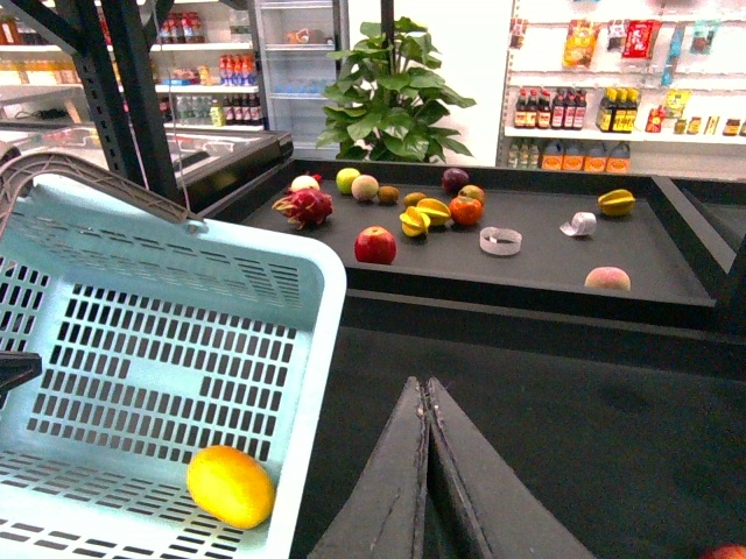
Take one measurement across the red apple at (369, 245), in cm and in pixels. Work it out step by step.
Real span ≈ 9.7 cm
Endpoints: (354, 245), (396, 245)
Span in pixels = 396 − 354 = 42 px
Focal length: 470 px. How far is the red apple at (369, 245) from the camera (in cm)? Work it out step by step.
Distance = focal length × real span ÷ span in pixels = 470 × 9.7 ÷ 42 = 108.5 cm
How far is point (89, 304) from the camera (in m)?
0.544
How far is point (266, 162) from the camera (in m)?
1.539
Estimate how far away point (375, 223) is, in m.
1.293
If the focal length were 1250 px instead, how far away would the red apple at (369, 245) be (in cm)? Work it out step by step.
Distance = focal length × real span ÷ span in pixels = 1250 × 9.7 ÷ 42 = 288.7 cm
